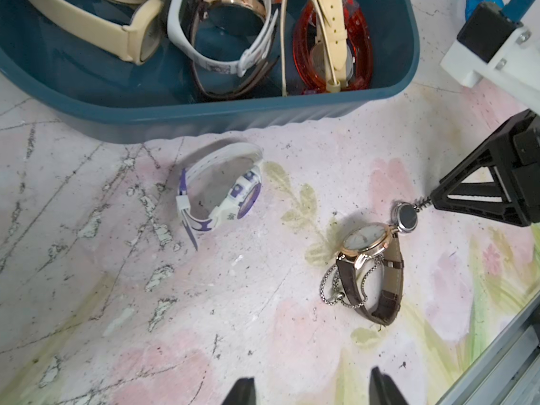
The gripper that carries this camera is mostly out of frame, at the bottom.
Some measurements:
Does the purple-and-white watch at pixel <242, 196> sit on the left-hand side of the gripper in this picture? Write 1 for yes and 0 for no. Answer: 1
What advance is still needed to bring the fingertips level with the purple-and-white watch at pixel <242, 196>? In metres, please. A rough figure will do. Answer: 0.11
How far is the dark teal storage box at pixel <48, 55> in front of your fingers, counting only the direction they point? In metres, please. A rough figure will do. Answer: 0.14
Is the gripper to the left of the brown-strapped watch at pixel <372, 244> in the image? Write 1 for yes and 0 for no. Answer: 1
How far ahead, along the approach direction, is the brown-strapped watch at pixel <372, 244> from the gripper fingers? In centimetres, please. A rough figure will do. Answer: 14
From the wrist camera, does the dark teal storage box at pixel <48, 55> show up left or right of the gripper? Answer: left
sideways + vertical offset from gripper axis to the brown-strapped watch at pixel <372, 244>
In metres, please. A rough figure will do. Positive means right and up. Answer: 0.04, -0.04
